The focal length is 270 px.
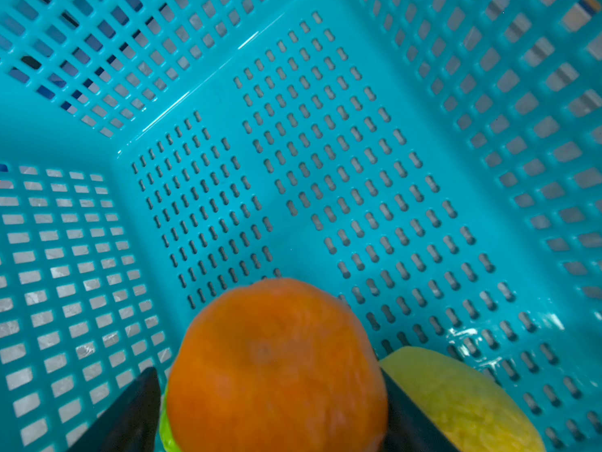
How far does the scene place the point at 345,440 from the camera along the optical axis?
6.8cm

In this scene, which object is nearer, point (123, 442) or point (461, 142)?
point (123, 442)

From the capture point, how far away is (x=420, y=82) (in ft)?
0.51

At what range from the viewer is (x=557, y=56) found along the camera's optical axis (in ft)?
0.33

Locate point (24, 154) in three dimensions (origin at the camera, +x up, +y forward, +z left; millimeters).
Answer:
(41, 144, 169)

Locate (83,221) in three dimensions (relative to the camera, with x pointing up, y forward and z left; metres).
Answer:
(0.003, 0.157, 0.139)

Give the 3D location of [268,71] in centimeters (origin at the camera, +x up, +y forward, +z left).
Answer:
(9.7, 18.3, 2.3)

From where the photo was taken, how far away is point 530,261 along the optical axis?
0.15m

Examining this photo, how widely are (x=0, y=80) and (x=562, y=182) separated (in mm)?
270

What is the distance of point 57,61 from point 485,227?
0.25m

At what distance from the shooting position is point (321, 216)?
17.1 cm

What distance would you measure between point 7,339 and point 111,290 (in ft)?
0.17

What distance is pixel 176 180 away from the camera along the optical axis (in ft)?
0.63

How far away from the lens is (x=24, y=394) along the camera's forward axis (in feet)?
0.33

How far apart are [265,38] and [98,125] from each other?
5.11 inches

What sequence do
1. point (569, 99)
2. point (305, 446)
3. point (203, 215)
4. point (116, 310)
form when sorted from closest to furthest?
point (305, 446)
point (569, 99)
point (116, 310)
point (203, 215)

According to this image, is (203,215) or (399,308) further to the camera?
(203,215)

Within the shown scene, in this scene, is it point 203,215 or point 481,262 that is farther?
point 203,215

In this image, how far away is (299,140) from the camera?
17.6 centimetres

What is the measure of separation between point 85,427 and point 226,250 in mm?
109

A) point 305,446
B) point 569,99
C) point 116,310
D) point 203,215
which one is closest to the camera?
point 305,446

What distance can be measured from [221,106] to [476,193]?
16.3 cm

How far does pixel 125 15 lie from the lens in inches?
5.53
